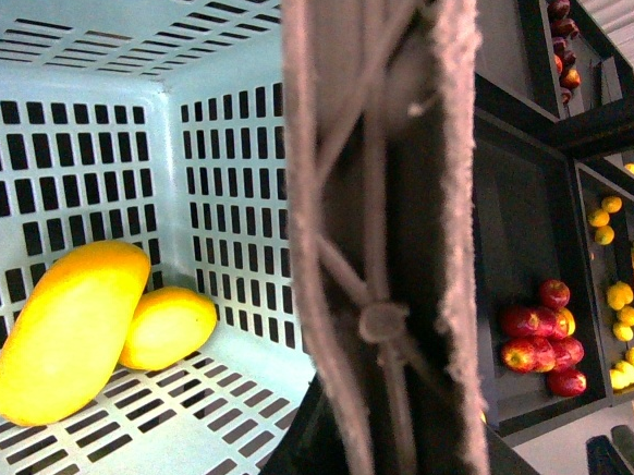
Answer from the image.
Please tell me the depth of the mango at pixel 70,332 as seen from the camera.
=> 9.3 in
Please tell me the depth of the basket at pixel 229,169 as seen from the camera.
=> 11.6 in
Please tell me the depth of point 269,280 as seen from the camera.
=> 11.6 in
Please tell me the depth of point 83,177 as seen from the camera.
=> 11.3 in
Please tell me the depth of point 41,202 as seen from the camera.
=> 10.6 in
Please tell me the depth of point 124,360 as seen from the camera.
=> 11.3 in
